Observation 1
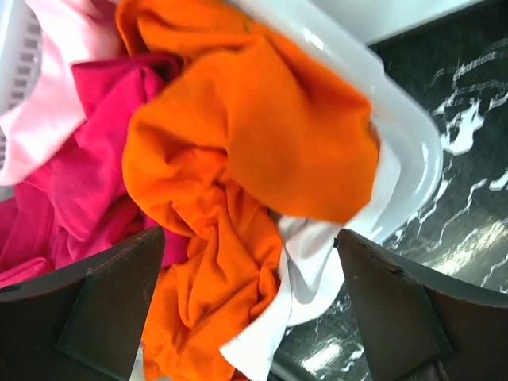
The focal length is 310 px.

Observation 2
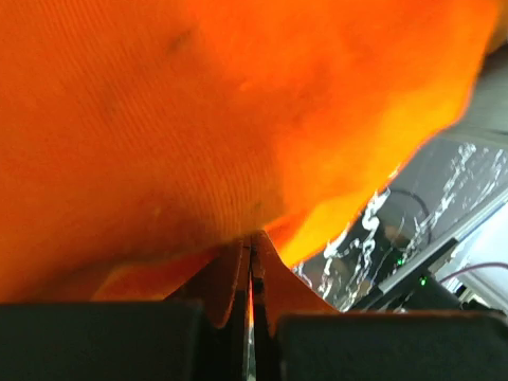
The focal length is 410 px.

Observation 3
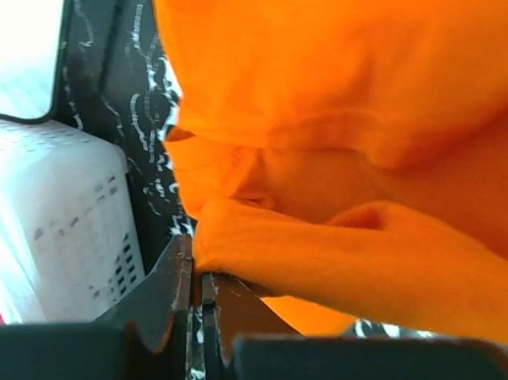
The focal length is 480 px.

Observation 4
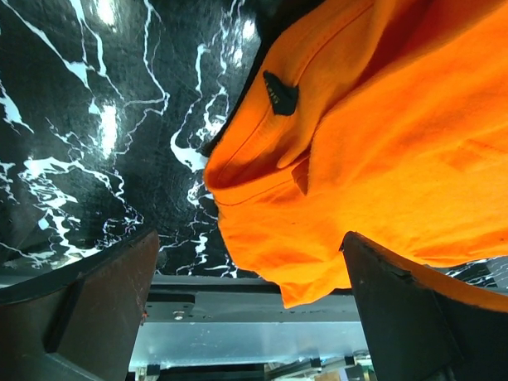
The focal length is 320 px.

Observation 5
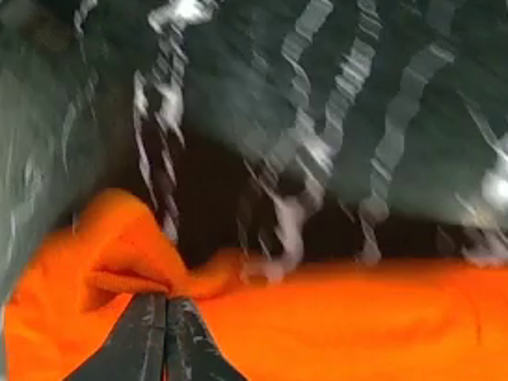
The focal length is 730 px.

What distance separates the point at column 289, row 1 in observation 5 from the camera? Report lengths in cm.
The range from the camera to the point at column 289, row 1 in observation 5 is 29.3 centimetres.
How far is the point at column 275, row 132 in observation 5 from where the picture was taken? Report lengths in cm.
Measured from the camera, the point at column 275, row 132 in observation 5 is 30.4 centimetres away.
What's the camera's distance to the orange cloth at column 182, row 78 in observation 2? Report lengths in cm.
The orange cloth at column 182, row 78 in observation 2 sits 10.9 centimetres from the camera.
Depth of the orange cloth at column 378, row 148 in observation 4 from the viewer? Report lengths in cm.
The orange cloth at column 378, row 148 in observation 4 has a depth from the camera of 16.2 centimetres.
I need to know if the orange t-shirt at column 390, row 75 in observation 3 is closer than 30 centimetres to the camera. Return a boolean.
true
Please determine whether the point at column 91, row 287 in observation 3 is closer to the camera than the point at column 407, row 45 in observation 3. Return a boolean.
false
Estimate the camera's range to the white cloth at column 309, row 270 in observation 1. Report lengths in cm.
The distance from the camera to the white cloth at column 309, row 270 in observation 1 is 17.7 centimetres.
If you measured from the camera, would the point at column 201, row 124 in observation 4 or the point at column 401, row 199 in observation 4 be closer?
Of the point at column 401, row 199 in observation 4 and the point at column 201, row 124 in observation 4, the one nearer the lens is the point at column 201, row 124 in observation 4.
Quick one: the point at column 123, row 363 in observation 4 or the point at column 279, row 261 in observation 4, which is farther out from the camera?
For the point at column 279, row 261 in observation 4 versus the point at column 123, row 363 in observation 4, the deeper object is the point at column 279, row 261 in observation 4.
